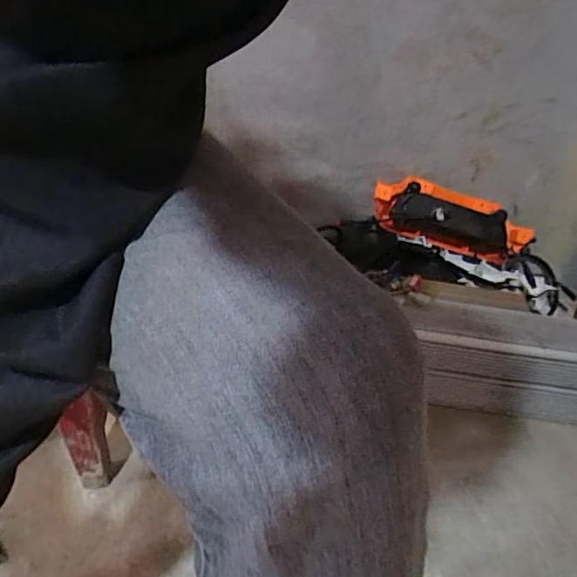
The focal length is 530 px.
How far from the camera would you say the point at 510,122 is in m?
0.84

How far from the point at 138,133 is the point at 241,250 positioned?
0.188 feet

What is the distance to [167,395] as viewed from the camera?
0.615 ft

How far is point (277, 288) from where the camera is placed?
0.18m

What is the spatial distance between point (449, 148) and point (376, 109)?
15.0cm

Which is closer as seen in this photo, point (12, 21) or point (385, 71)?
point (12, 21)

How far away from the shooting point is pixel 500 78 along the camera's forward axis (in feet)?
2.60

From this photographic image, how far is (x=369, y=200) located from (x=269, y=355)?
0.77 metres

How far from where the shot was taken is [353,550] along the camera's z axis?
0.20 metres

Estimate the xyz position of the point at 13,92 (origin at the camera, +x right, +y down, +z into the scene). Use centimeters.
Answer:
(-8.6, -6.1, 16.5)

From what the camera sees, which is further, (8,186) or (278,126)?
(278,126)

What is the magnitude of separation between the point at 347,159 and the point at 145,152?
0.68 meters

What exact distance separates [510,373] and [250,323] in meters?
0.56

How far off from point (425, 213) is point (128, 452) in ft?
1.92

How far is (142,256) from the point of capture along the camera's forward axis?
19.7cm

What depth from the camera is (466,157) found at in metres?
0.88

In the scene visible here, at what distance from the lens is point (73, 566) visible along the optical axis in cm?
56.3

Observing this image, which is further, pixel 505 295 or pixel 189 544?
pixel 505 295

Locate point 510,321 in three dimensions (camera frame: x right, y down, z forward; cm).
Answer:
(30.9, 4.5, 73.1)

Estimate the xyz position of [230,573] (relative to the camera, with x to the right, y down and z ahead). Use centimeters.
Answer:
(-2.4, 11.7, 21.6)

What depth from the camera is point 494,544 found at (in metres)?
0.61

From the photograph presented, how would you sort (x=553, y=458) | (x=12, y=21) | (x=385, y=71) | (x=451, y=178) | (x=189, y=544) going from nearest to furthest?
(x=12, y=21) < (x=189, y=544) < (x=553, y=458) < (x=385, y=71) < (x=451, y=178)

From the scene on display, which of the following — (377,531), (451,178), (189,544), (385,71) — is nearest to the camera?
(377,531)
